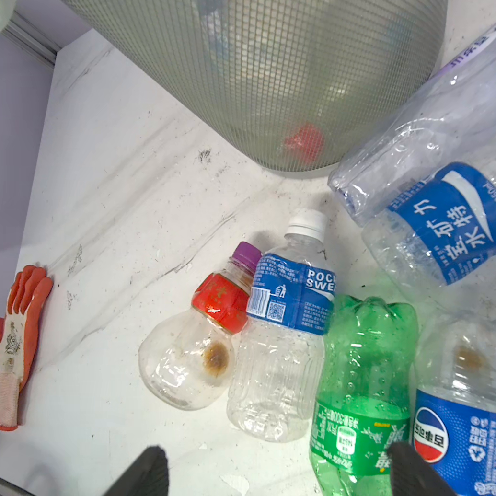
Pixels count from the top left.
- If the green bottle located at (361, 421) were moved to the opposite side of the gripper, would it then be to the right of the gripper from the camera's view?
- no
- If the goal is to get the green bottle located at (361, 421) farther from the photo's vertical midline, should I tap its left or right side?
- left
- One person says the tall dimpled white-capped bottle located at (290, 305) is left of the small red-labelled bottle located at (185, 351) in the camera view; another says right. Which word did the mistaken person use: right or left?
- left
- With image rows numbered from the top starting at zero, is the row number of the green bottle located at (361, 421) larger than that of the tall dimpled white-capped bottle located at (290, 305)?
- yes
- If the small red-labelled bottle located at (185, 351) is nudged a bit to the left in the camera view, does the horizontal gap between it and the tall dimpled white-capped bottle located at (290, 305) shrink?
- no
